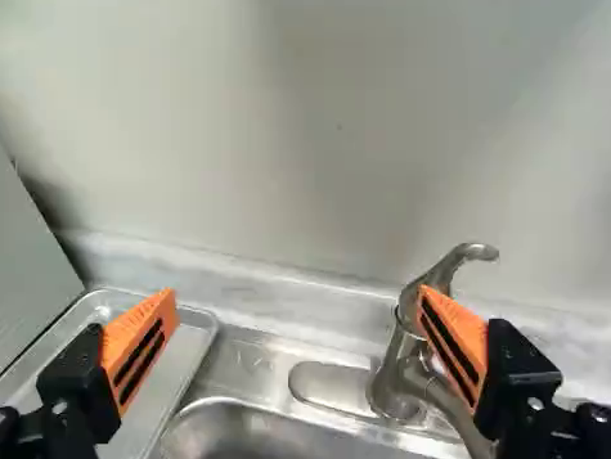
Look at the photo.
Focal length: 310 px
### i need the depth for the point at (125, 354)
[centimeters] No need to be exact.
13

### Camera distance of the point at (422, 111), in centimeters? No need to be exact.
29

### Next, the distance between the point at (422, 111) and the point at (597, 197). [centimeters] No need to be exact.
19

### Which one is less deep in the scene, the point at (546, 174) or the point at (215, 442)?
point at (546, 174)

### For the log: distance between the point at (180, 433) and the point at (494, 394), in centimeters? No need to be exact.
39

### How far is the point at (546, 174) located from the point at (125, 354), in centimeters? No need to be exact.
37

